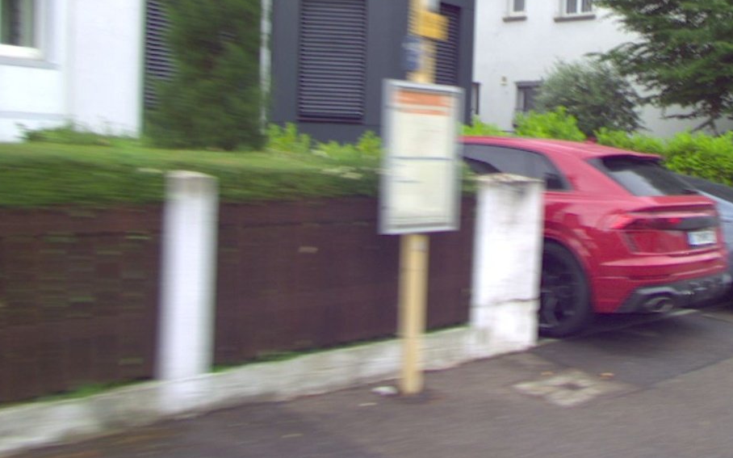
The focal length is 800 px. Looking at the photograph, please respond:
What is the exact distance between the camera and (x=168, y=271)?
4.32 m

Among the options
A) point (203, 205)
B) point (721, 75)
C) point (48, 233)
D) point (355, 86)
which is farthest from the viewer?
point (721, 75)

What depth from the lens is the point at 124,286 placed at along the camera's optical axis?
4158mm

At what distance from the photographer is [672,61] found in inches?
620

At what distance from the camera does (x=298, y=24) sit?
13306 millimetres

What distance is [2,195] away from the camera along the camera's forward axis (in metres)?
3.77

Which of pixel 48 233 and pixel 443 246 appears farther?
pixel 443 246

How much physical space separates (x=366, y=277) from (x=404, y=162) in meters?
0.79

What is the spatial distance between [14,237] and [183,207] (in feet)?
2.72

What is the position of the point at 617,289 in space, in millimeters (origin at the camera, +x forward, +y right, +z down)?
(6174, 1977, 460)

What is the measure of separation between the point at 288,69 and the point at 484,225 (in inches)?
325

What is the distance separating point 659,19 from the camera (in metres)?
15.4

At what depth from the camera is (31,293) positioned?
397cm

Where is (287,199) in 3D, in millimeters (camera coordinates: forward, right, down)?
(4704, -445, -168)

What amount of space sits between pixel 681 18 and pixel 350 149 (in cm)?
1359

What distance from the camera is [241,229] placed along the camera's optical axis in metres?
4.97

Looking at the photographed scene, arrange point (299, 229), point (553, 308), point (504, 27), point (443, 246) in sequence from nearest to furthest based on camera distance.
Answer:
point (299, 229), point (443, 246), point (553, 308), point (504, 27)

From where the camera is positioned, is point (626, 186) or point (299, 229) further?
point (626, 186)

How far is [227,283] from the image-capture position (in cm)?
481

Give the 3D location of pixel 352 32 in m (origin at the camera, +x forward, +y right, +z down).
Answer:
(13.39, -0.22, -3.17)

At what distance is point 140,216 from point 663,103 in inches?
636

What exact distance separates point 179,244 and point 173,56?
2.05 meters

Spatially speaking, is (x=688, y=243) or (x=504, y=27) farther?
(x=504, y=27)
